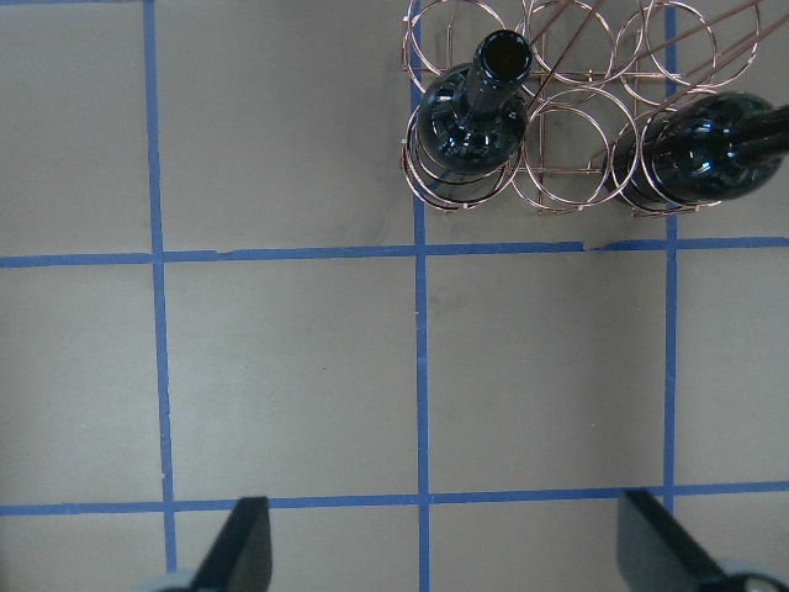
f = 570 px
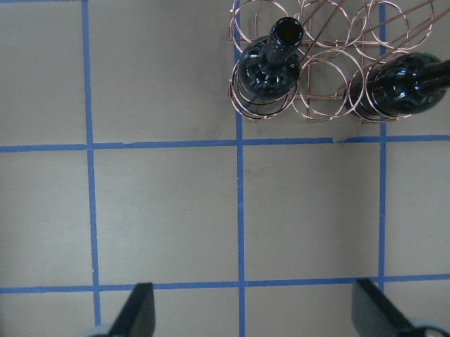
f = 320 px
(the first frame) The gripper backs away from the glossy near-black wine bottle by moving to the left.
